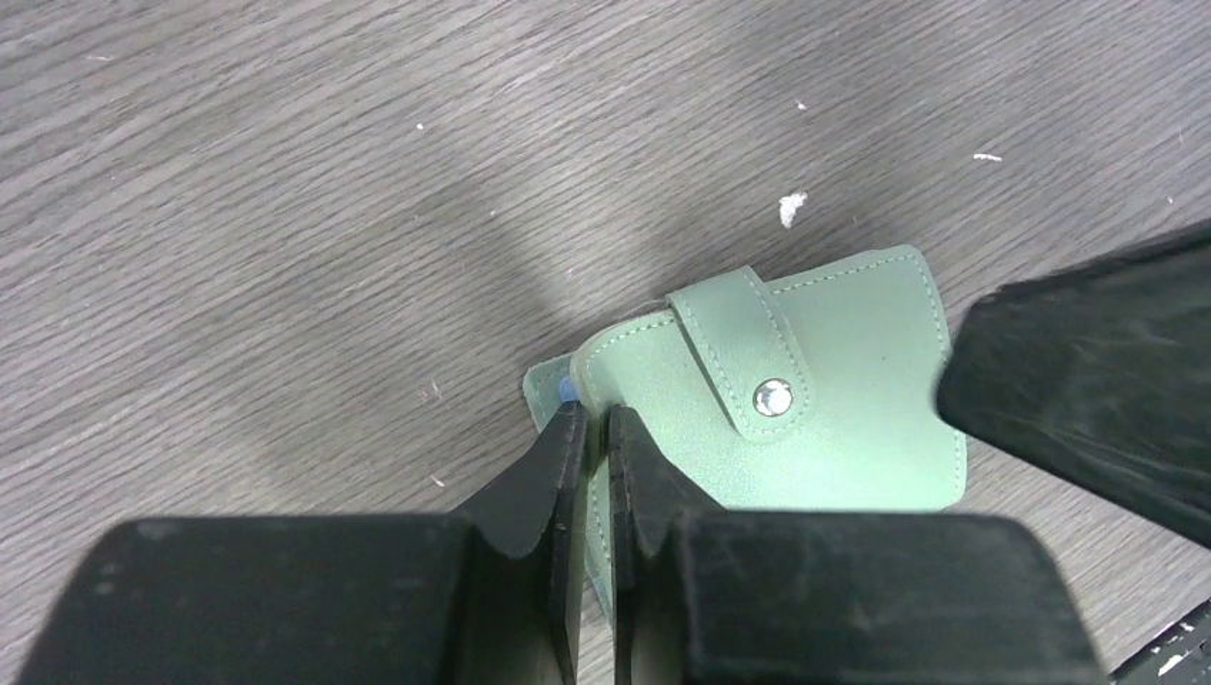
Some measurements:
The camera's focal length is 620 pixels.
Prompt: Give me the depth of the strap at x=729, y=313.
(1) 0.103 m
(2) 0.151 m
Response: (2) 0.151 m

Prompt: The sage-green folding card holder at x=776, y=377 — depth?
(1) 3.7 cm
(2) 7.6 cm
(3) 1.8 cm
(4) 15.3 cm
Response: (4) 15.3 cm

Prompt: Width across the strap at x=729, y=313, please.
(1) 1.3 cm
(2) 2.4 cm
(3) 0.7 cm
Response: (2) 2.4 cm

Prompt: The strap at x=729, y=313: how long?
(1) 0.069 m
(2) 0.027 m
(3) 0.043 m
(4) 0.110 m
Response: (3) 0.043 m

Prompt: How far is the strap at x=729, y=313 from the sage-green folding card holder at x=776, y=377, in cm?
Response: 2.0 cm.

